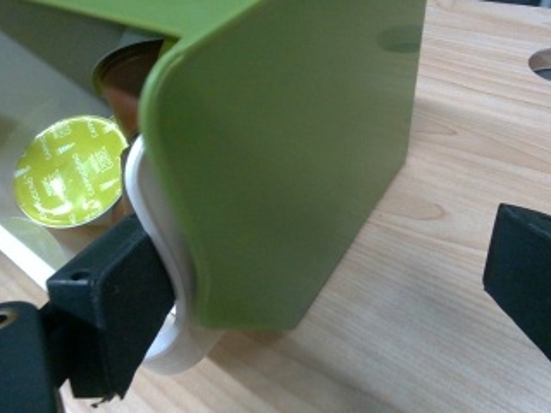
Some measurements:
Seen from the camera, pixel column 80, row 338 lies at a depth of 6.3 cm.
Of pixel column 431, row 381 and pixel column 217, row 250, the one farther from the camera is pixel column 431, row 381.
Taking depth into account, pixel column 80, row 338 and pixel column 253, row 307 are 6.3 cm apart.
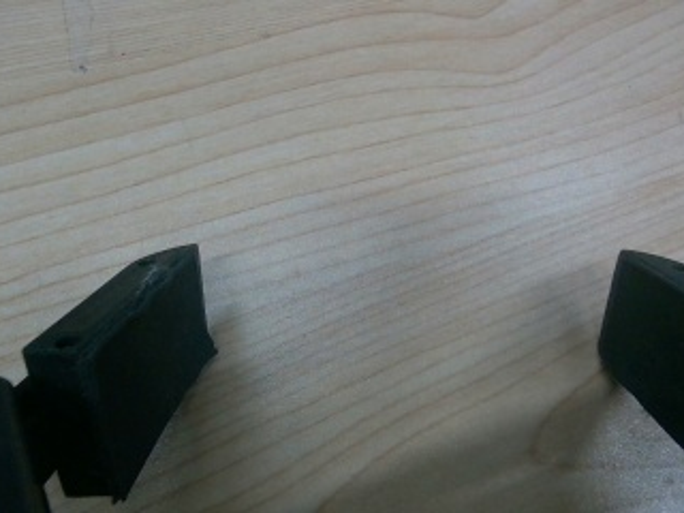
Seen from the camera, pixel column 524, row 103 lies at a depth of 12.9 cm.
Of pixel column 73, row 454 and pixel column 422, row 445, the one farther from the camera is pixel column 422, row 445.
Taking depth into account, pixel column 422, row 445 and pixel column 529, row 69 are 11.0 cm apart.
